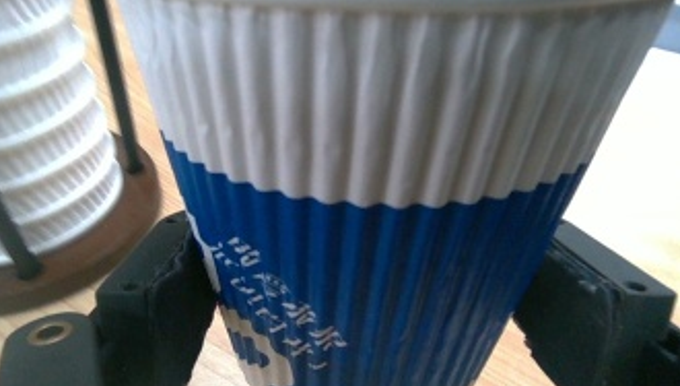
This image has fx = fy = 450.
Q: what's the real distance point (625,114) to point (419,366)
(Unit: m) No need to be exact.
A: Just about 0.31 meters.
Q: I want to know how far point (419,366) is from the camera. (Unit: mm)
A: 68 millimeters, roughly.
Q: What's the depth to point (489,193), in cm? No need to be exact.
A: Its depth is about 5 centimeters.
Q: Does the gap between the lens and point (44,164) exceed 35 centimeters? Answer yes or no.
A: No
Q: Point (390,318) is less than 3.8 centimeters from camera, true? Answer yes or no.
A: No
